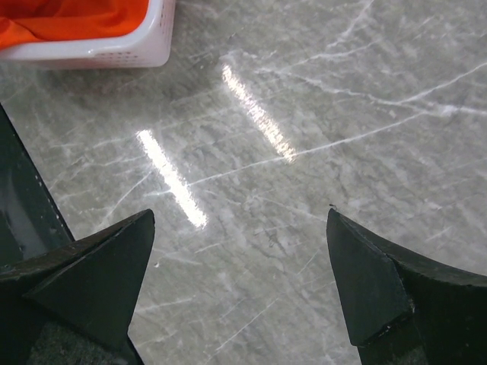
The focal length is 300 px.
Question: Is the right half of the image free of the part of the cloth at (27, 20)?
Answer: yes

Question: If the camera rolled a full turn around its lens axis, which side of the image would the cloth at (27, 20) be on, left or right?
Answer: left

